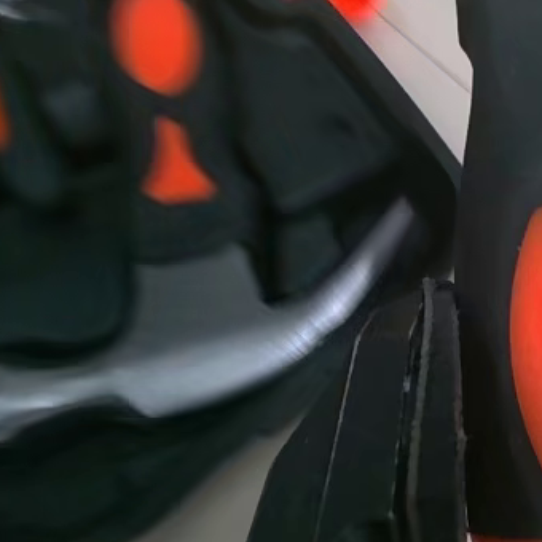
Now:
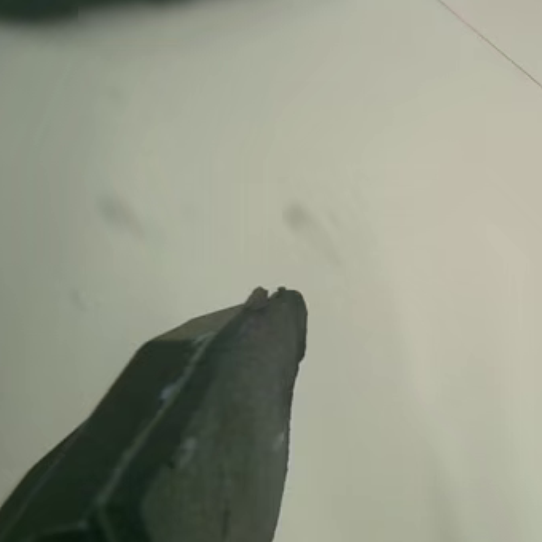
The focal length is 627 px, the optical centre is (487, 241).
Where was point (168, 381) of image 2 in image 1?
on the gripper
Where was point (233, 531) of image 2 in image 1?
on the gripper
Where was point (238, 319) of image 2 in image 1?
on the gripper
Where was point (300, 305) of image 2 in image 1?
on the gripper
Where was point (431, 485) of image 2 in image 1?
out of view
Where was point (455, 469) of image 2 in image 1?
out of view
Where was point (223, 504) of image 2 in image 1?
on the gripper
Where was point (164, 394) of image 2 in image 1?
on the gripper
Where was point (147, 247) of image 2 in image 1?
out of view
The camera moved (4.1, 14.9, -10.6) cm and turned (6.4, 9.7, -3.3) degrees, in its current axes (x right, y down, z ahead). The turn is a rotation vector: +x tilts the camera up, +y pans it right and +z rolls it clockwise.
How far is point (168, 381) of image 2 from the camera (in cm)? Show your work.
Same point in image 1: it moves with the camera, so can't triangulate
Depth by eye ≈ 6.4 cm
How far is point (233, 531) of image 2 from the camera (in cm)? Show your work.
Same point in image 1: it moves with the camera, so can't triangulate
Depth by eye ≈ 6.8 cm
